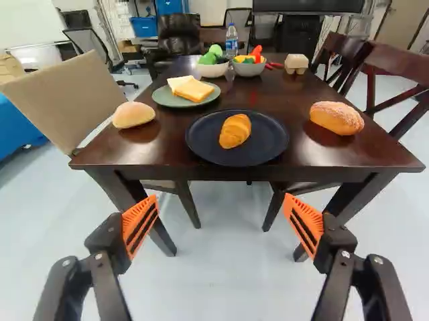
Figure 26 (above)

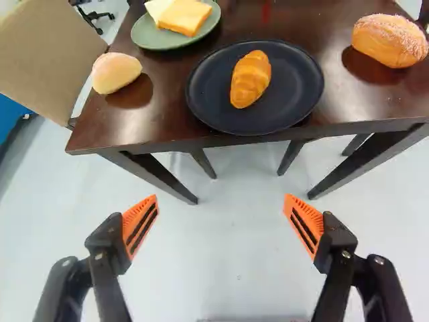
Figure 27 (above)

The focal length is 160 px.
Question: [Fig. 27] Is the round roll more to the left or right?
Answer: left

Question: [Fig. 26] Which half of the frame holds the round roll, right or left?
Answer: right

